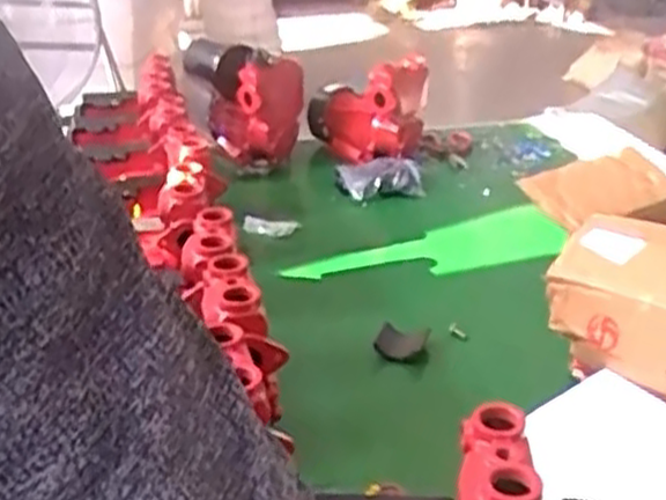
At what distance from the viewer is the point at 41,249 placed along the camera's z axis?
21.3 cm

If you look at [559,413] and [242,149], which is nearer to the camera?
[559,413]

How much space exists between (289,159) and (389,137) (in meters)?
0.203

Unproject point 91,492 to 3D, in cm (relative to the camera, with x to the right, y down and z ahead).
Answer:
(-6.1, 6.1, 22.1)

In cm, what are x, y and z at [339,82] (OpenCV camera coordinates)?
(1.3, -32.9, 172.0)

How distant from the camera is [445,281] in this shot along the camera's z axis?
4.457ft

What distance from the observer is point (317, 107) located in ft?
5.777

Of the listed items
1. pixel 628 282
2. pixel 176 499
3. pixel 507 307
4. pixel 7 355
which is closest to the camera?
pixel 7 355

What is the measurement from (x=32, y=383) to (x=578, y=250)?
32.61 inches

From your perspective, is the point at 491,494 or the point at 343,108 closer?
the point at 491,494

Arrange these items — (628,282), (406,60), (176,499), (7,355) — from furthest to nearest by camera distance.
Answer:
(406,60) → (628,282) → (176,499) → (7,355)

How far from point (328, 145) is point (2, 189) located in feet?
5.061

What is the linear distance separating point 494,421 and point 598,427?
290 mm

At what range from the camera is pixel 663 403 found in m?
0.878

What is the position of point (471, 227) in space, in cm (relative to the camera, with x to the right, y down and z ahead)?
(21.3, -3.5, 134.8)

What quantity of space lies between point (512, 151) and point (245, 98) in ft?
1.813

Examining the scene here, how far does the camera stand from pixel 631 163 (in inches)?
42.71

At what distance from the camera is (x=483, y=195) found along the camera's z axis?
63.28 inches

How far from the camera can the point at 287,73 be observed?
1.694 m

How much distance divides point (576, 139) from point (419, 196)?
0.508m

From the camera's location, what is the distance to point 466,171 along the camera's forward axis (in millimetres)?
1650

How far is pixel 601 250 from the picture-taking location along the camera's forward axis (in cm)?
95.2

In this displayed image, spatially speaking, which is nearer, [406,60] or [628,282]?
[628,282]
